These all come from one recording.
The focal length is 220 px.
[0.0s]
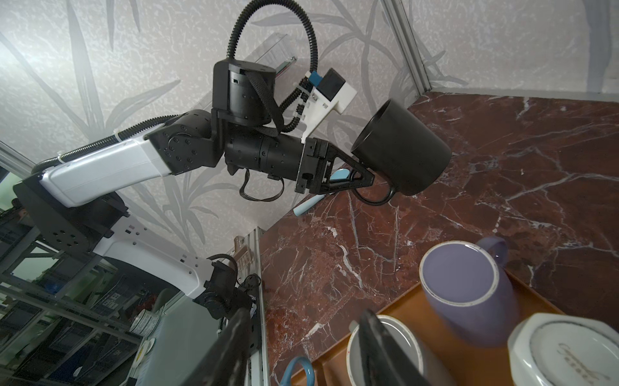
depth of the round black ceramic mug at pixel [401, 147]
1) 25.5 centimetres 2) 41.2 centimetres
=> 1
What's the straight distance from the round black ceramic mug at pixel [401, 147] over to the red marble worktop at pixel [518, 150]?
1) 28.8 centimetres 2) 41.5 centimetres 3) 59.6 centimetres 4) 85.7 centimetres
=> 1
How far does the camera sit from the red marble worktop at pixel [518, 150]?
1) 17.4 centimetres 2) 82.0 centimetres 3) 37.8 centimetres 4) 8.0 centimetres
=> 3
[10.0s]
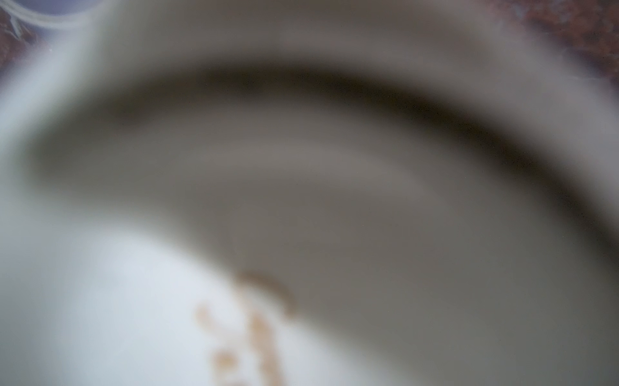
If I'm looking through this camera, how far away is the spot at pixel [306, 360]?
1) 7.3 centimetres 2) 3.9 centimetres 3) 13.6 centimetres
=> 1
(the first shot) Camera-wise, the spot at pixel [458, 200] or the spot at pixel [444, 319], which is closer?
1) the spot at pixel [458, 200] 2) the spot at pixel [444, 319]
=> 2
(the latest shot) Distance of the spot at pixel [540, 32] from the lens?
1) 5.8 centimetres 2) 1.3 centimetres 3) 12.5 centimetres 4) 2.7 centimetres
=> 3
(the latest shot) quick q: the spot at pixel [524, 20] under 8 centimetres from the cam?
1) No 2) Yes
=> 1
